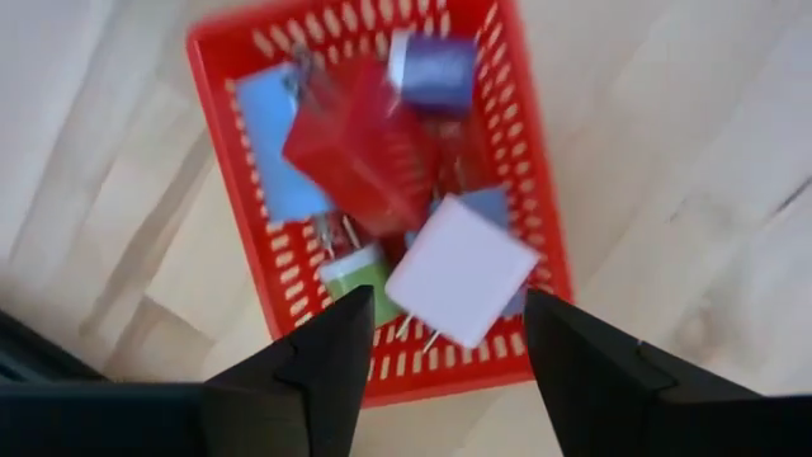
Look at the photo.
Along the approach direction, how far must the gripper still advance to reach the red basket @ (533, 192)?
1.8 in
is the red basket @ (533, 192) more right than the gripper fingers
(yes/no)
yes
